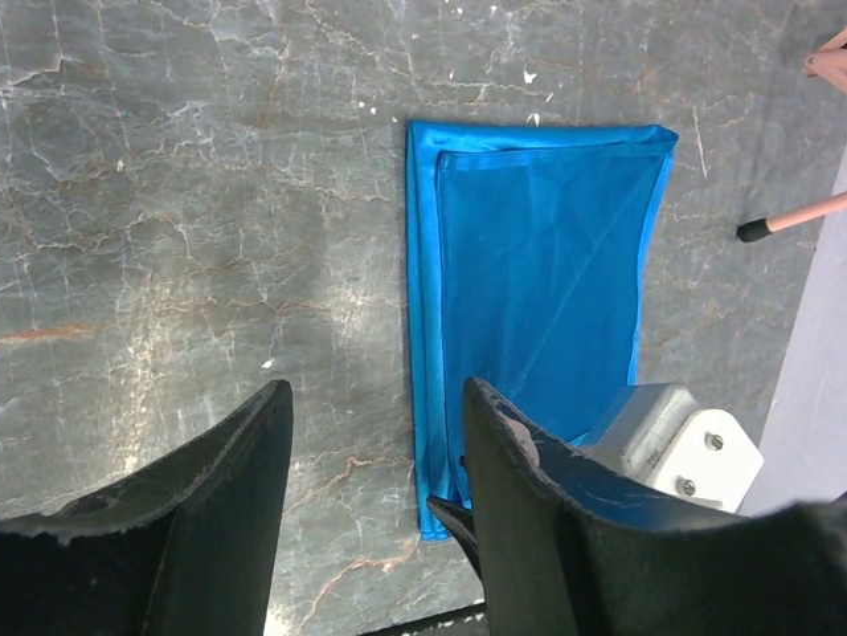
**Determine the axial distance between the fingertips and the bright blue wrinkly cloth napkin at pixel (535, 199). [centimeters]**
19.7 centimeters ahead.

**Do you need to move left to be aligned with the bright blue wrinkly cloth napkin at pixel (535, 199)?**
No.

